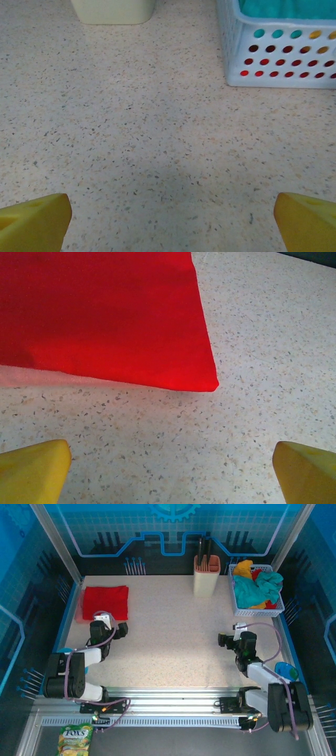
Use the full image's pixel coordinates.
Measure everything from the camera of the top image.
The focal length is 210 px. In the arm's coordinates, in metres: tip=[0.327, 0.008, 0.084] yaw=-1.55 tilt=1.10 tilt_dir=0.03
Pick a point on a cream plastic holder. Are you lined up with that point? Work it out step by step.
Cream plastic holder: at (113, 11)
Spot straight below the gripper: (173, 232)
Offset right in the picture ≈ -0.083 m
Offset up in the picture ≈ 0.284 m
Picture right, in the arm's axes = (cos(yaw), sin(yaw)) = (cos(-1.55), sin(-1.55)) = (0.021, -1.000)
Picture up, in the arm's axes = (-sin(yaw), cos(yaw)) = (1.000, 0.021)
Move = offset right × picture right + offset up × picture up = -0.083 × (0.021, -1.000) + 0.284 × (1.000, 0.021) = (0.282, 0.089) m
Goal = tip + move = (0.327, 0.008) + (0.282, 0.089) = (0.609, 0.097) m
Length of the move = √(0.282² + 0.089²) = 0.296 m
Lined up (within 0.02 m)? 0.296 ≥ 0.02, so no
